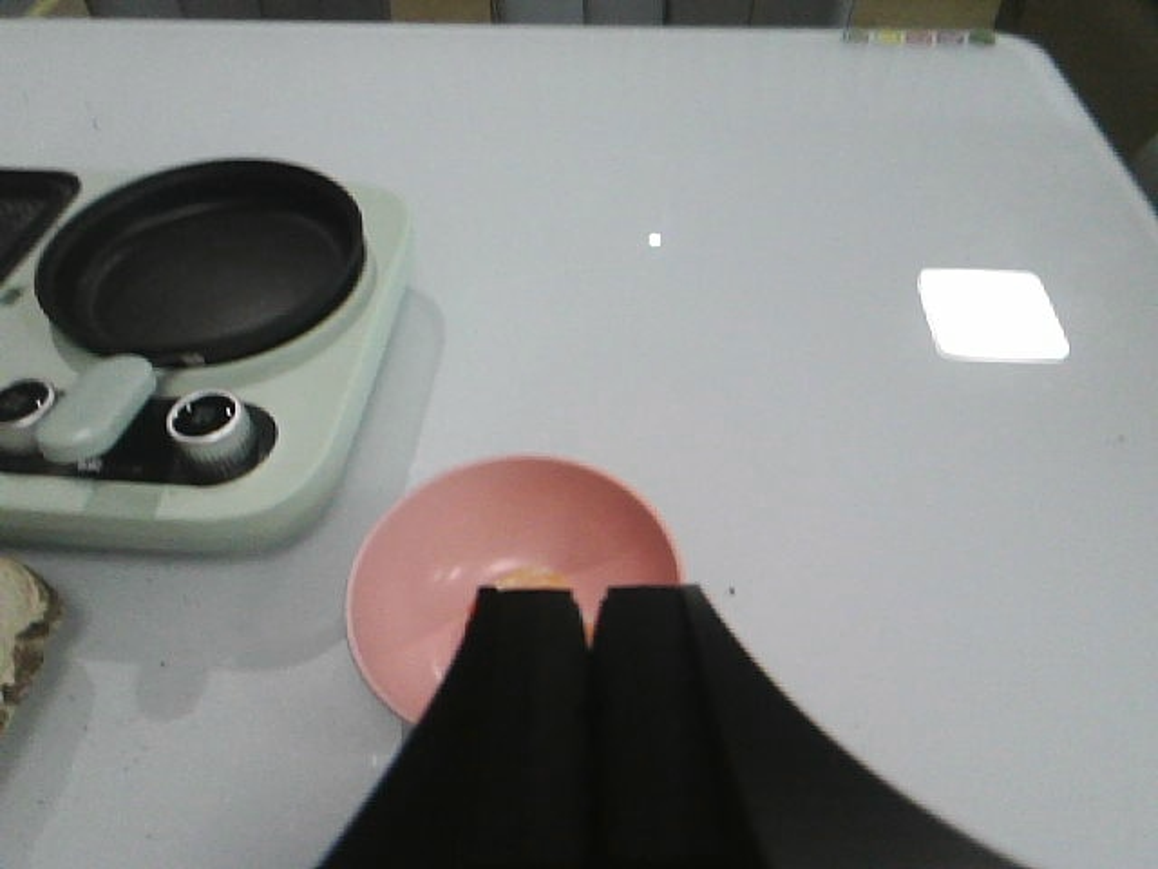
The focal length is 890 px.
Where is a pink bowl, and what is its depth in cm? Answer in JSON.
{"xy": [493, 516], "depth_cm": 40.7}
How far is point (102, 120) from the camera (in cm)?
71.9
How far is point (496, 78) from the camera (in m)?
0.769
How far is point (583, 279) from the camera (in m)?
0.579
